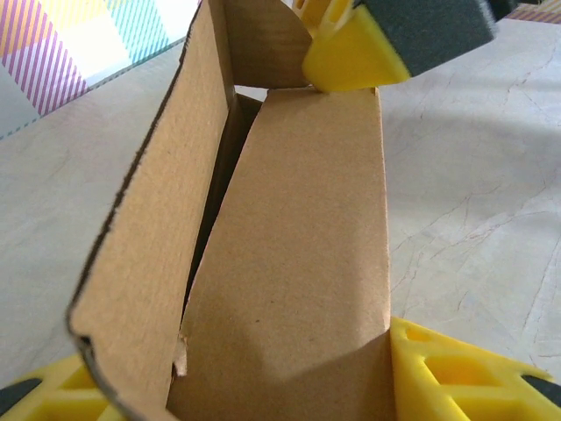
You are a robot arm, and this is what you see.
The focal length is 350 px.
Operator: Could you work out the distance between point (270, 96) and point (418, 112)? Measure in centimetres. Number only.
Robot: 30.6
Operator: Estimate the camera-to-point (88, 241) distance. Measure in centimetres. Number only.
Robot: 32.0
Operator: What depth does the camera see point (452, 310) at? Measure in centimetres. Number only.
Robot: 23.4
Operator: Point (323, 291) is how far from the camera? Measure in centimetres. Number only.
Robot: 8.2
